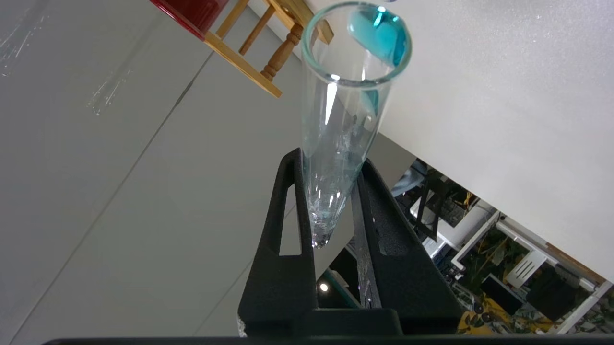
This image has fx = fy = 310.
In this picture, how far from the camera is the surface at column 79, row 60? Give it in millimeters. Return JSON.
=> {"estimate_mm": 404}
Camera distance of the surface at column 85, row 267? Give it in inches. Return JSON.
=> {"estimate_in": 22.1}
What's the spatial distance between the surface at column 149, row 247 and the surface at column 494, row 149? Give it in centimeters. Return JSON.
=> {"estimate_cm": 61.5}
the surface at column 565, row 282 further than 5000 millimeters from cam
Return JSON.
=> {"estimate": false}
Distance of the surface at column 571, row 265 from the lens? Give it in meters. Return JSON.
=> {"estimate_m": 2.439}
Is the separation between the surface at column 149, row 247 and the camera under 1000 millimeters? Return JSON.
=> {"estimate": true}
